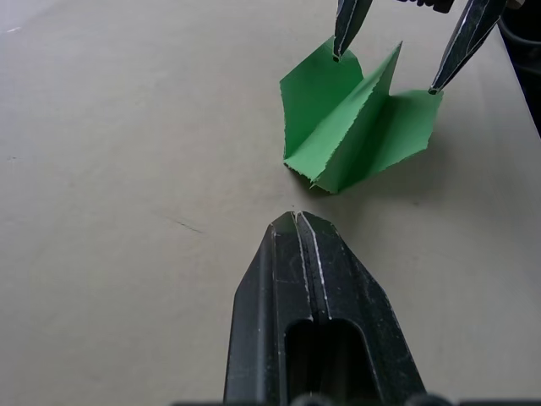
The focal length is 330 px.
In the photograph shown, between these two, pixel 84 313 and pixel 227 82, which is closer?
pixel 84 313

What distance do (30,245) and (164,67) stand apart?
0.387ft

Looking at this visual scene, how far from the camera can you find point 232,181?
146 mm

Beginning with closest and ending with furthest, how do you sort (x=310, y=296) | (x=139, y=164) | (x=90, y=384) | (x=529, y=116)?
(x=310, y=296) → (x=90, y=384) → (x=139, y=164) → (x=529, y=116)

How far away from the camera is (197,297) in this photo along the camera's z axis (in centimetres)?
11.2

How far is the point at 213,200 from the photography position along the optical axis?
0.137m

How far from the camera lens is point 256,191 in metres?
0.147

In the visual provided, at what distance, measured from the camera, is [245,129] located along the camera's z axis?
0.552ft

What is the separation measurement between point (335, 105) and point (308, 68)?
24 mm

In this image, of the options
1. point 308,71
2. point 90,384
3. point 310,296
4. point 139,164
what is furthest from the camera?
point 308,71

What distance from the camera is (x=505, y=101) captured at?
27.6cm

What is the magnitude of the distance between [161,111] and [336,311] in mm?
137

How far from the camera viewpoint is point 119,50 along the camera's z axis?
0.597ft

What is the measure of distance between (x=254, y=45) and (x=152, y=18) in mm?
66

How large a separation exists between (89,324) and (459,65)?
0.626 feet

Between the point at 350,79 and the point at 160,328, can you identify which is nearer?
the point at 160,328

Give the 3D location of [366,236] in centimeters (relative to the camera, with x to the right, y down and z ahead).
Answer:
(4.3, 1.5, 14.8)

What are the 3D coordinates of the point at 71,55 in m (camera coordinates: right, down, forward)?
(-0.102, -0.075, 0.169)

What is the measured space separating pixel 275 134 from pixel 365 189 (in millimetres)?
53

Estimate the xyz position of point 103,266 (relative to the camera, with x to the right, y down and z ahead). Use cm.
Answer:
(-5.5, 2.1, 11.0)

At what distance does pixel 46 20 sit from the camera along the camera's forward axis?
0.181 m

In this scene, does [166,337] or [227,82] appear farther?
[227,82]

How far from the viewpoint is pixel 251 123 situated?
0.172 meters
